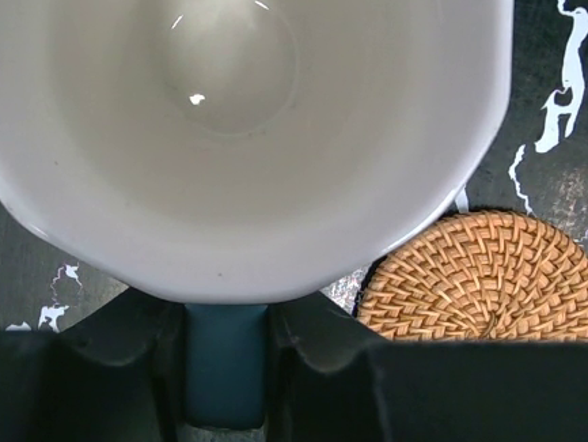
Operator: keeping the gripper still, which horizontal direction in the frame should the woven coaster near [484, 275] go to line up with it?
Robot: Left
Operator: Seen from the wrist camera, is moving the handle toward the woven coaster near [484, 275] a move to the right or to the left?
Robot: Right
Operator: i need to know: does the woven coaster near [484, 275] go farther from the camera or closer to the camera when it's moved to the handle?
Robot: Closer
